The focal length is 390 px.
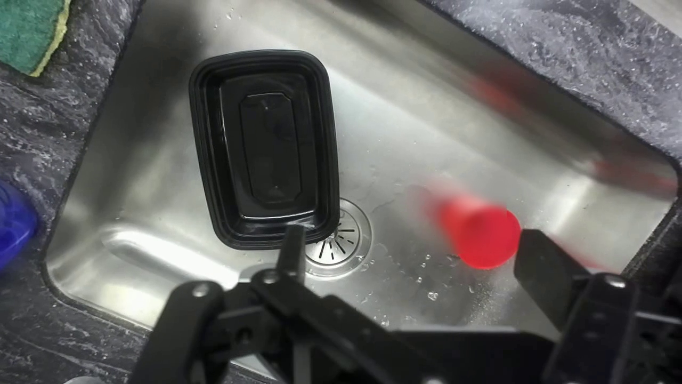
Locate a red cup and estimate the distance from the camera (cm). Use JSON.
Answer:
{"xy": [487, 240], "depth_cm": 45.2}

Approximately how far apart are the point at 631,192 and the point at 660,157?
0.079m

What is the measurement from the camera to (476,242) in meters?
0.452

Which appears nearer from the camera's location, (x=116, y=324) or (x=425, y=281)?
(x=116, y=324)

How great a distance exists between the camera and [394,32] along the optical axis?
1.440 ft

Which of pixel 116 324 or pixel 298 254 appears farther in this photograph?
pixel 116 324

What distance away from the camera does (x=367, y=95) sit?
47.1cm

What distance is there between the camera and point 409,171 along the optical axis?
505 mm

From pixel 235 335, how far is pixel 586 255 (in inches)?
19.45

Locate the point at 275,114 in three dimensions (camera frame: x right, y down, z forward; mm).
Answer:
(-79, -95, 466)

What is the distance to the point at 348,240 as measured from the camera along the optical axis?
1.744 feet

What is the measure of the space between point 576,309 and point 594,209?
0.474 m

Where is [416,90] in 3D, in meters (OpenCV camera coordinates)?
(0.090, -0.125, 0.472)

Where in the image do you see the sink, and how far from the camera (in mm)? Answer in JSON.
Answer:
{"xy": [394, 133], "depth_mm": 488}

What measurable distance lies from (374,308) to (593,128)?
1.147 feet

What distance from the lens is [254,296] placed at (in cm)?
11.0

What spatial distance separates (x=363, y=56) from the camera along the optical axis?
45.5 centimetres

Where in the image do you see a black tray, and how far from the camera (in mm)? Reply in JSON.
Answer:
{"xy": [272, 155], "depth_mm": 481}

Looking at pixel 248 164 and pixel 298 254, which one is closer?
pixel 298 254

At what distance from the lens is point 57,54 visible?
0.995 feet
